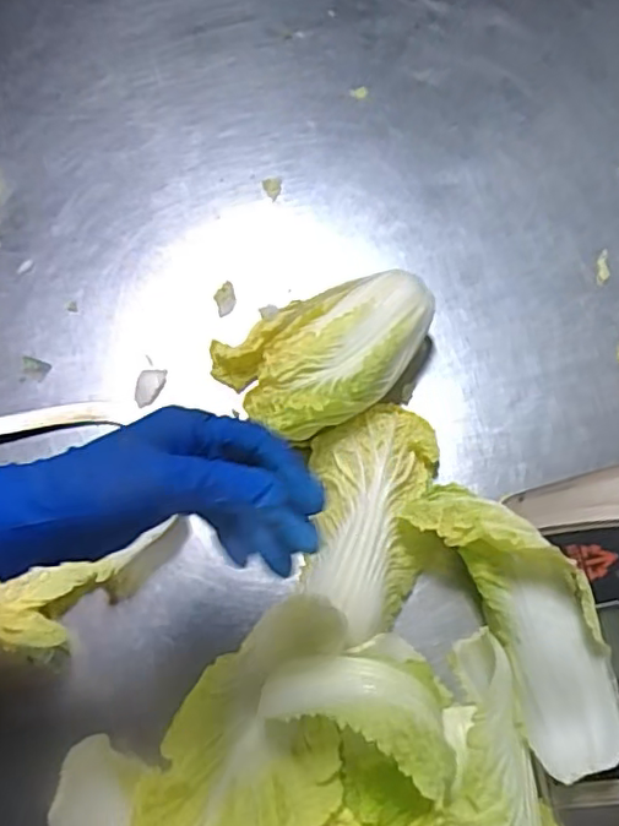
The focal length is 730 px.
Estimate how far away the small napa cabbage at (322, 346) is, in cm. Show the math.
Edge pixels: (219, 382), (422, 280)
True size ≈ 16.3 cm
Size in the image = √((422 - 219)² + (382 - 280)²) = 227 px
Depth = focal length × true size / size in the image = 730 × 16.3 / 227 = 52.4 cm
